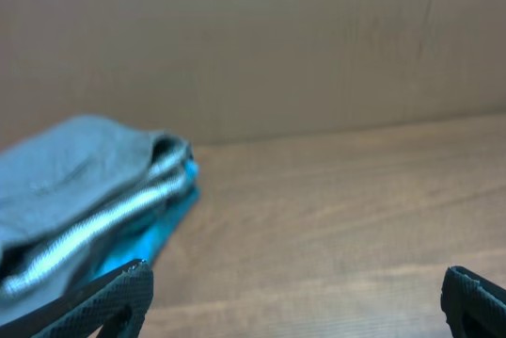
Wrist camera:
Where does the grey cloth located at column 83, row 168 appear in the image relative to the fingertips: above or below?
In the image, the grey cloth located at column 83, row 168 is above the fingertips.

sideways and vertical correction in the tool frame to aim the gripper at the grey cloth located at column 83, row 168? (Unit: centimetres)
Move 25.7 cm left and 8.5 cm down.

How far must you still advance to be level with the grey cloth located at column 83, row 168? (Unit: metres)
Looks like 0.252 m.

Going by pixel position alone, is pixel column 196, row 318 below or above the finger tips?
In the frame, pixel column 196, row 318 is below the finger tips.

